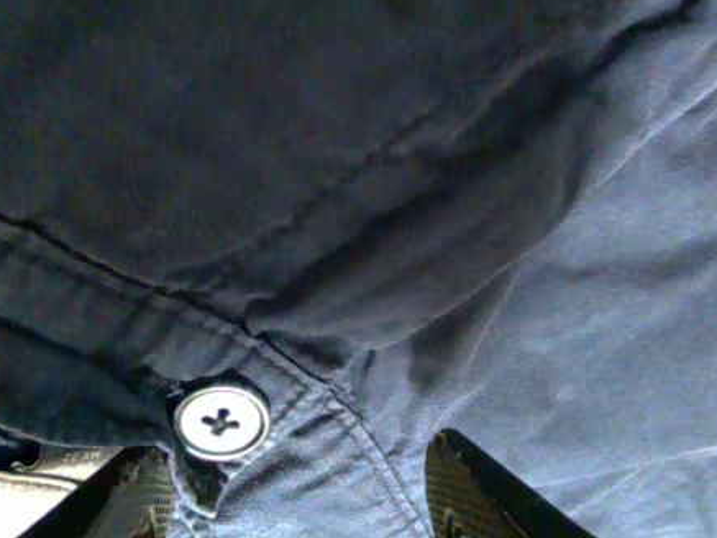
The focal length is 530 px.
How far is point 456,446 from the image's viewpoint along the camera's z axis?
0.285 feet

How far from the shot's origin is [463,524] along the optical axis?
0.259 ft

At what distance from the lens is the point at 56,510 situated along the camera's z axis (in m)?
0.061

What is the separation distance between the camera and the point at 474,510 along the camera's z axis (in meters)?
0.075

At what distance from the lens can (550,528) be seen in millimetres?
65

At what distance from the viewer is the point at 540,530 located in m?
0.064
